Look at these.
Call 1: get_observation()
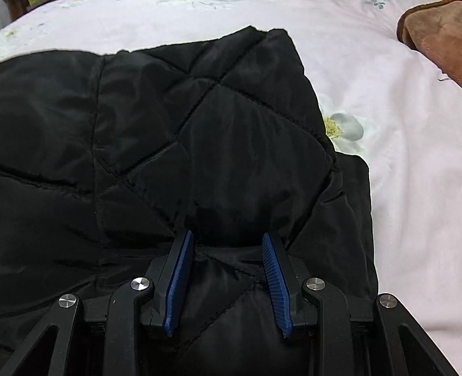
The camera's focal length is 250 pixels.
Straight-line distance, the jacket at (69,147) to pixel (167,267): 0.08 m.
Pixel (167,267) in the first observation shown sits 0.09 m from the camera.
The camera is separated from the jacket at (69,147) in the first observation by 0.11 m.
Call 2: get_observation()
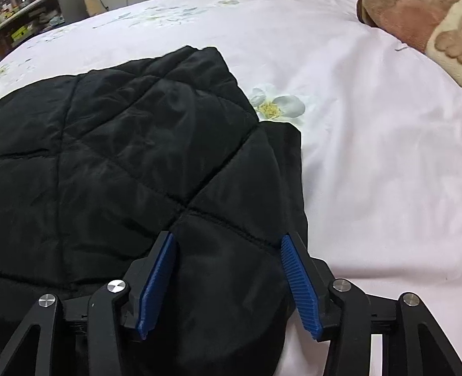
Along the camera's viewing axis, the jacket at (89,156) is 0.14 m out.
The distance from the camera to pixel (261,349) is 0.11 m.
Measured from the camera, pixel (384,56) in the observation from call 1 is 0.33 m away.
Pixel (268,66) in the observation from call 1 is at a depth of 0.13 m.
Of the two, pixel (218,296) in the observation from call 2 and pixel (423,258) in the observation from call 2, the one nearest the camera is pixel (218,296) in the observation from call 2.
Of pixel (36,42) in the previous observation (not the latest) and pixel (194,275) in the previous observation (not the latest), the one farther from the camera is pixel (36,42) in the previous observation (not the latest).
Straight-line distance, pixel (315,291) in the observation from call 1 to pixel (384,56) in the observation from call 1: 0.45 m.
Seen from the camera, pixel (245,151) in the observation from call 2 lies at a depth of 0.15 m.
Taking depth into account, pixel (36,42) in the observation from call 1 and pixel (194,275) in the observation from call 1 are 0.65 m apart.
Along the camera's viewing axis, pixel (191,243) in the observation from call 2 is 0.12 m out.
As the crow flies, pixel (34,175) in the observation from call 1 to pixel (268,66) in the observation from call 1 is 0.14 m.
